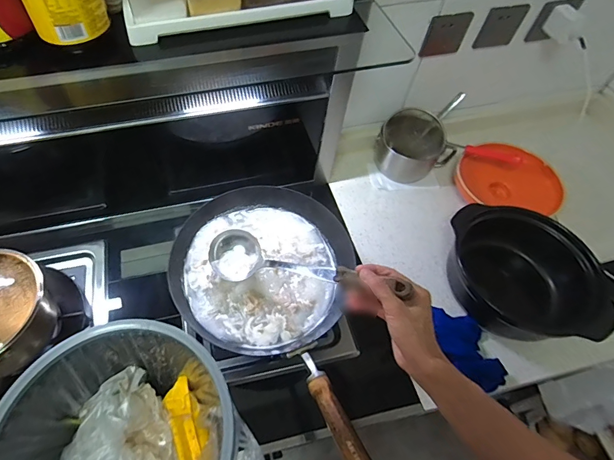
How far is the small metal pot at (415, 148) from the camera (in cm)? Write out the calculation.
Edges: (410, 107), (410, 184)
Physical span ≈ 17.9 cm
Apparent span = 184 - 107 = 77 px
Focal length ≈ 390 px
Distance = focal length · physical span / apparent span = 390 · 17.9 / 77 = 90.7 cm
